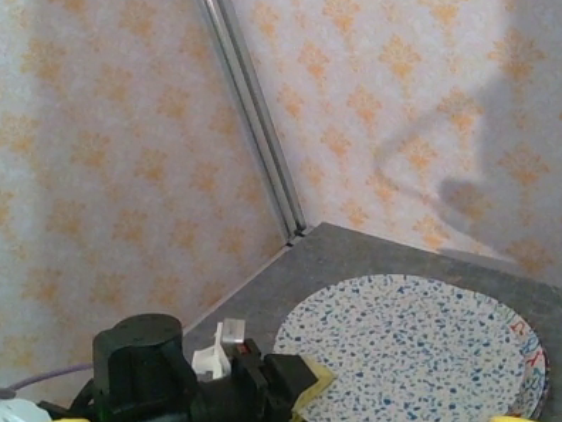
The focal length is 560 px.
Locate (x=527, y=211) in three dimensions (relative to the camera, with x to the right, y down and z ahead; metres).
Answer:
(0.284, 0.000, 0.636)

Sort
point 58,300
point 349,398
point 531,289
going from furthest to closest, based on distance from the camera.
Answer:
point 58,300, point 531,289, point 349,398

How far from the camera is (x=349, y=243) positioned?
86.9cm

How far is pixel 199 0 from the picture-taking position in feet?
2.63

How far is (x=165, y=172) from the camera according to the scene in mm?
823

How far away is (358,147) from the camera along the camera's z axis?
0.79 m

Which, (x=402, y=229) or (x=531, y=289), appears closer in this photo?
(x=531, y=289)

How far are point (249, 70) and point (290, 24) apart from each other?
0.407ft

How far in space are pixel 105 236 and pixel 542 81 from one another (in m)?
0.58

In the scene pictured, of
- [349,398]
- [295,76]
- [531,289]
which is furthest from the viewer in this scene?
[295,76]

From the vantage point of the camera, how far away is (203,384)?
0.49 metres

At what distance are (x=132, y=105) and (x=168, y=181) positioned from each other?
12.2cm

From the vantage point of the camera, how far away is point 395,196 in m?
0.79

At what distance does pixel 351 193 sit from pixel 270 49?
0.24 m

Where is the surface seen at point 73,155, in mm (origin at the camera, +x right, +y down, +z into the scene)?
(-272, -72, 730)

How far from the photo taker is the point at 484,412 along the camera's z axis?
0.49 meters

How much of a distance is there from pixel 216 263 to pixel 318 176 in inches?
8.65

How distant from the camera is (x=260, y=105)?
88.1 cm

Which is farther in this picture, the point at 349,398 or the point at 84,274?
the point at 84,274

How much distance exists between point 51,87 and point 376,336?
49.6cm

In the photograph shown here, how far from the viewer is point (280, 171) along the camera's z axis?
934 millimetres

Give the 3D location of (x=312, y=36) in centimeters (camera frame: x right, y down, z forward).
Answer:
(4.2, -22.8, 73.6)
